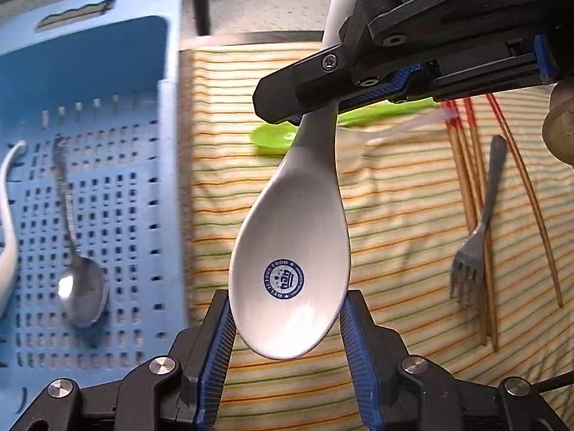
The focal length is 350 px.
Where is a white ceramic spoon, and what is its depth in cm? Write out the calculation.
Location: (288, 251)
Opposite edges: (240, 229), (347, 233)
Apparent size = √((347 − 240)² + (233 − 229)²) = 107 px
True size ≈ 3.7 cm
Depth = focal length × true size / apparent size = 350 × 3.7 / 107 = 12.1 cm
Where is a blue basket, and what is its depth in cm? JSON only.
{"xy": [159, 19], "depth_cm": 20.9}
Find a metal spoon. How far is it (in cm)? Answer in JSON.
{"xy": [79, 279], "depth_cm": 18.6}
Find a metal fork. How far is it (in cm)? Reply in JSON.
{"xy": [476, 241], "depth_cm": 21.9}
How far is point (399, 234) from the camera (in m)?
0.218
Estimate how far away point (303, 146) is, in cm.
12.7
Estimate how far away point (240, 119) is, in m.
0.236
